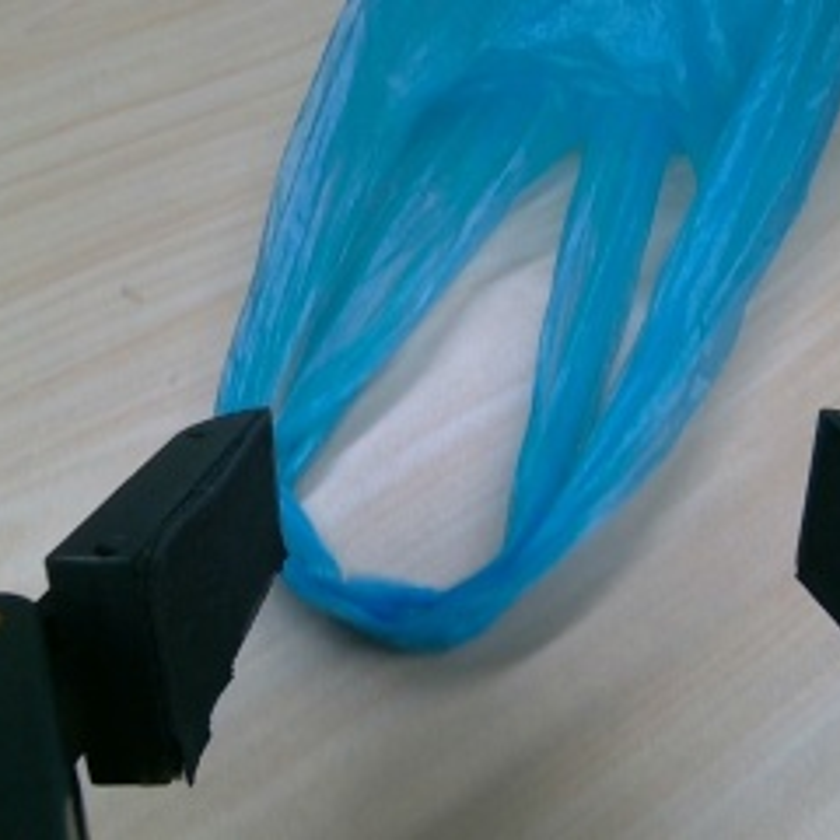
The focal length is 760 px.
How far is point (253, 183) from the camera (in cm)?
20.4
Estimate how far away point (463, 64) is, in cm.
20.8
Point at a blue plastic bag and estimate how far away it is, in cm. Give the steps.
Pixel: (470, 89)
Edges: (279, 187), (723, 358)
Size in pixels = √((723 - 279)² + (358 - 187)²) = 476 px
Real size ≈ 12.1 cm
Distance from the camera = focal length × real size / size in pixels = 760 × 12.1 / 476 = 19.3 cm
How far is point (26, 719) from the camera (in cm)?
5.5
